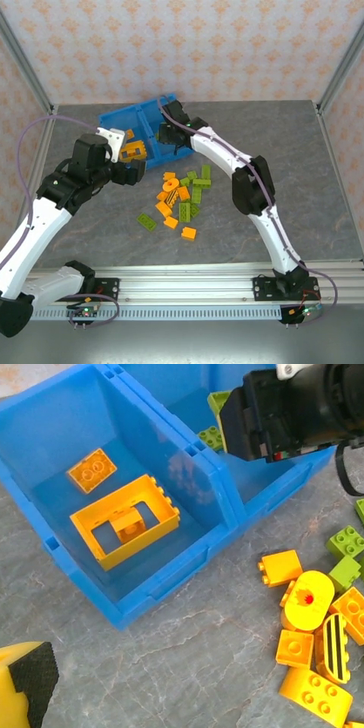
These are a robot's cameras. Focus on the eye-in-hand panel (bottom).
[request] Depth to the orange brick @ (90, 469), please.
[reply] 40.7 cm.
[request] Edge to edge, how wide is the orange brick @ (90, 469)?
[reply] 4.9 cm.
